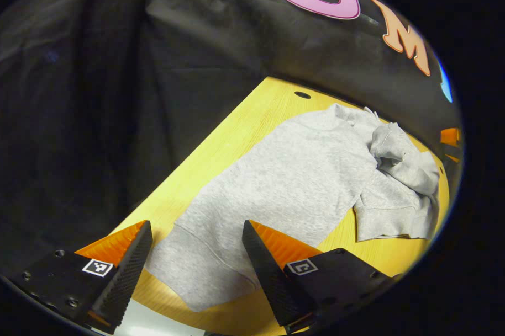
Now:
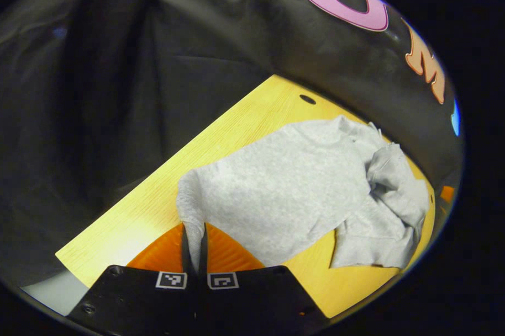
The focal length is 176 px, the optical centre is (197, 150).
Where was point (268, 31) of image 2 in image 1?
[254, 36]
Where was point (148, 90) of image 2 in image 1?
[151, 103]
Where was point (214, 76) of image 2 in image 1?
[212, 85]
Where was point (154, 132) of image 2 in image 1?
[161, 143]
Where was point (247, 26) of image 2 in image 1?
[234, 33]
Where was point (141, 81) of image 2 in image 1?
[143, 95]
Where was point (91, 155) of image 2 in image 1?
[101, 167]
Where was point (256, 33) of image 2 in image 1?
[244, 39]
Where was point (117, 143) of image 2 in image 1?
[125, 155]
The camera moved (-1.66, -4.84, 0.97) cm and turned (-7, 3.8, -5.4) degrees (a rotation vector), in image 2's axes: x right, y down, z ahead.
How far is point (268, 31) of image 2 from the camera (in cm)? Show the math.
In image 1: (254, 36)
Lens distortion: too large to triangulate
Depth: about 41.2 cm
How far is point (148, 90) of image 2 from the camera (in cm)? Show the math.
In image 1: (151, 103)
Lens distortion: too large to triangulate
Depth: about 55.1 cm
